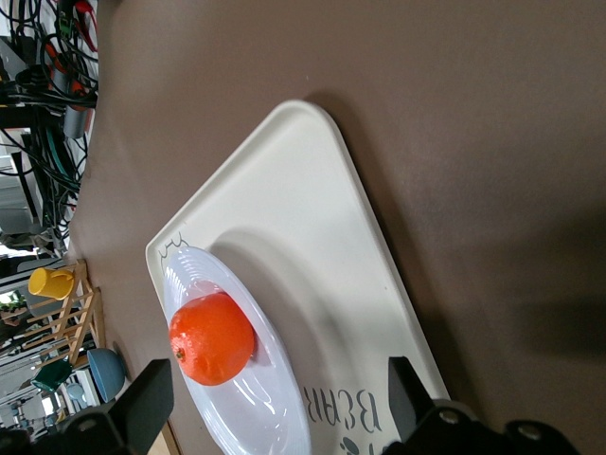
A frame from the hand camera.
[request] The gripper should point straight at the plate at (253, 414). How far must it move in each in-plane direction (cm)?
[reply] 4.0 cm left, then 15.0 cm down
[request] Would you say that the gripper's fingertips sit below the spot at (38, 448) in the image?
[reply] no
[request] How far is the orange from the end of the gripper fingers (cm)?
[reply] 13.9 cm
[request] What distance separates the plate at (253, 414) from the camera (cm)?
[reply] 36.8 cm
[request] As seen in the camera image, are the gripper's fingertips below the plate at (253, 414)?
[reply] no
